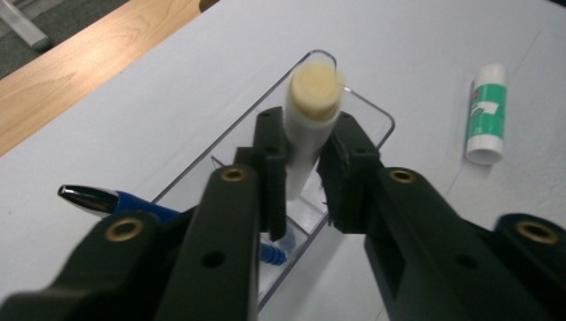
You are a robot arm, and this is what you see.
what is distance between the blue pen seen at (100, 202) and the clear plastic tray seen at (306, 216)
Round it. roughly 0.15 m
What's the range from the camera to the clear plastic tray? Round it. roughly 0.22 m
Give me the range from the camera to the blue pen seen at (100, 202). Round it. roughly 0.10 m
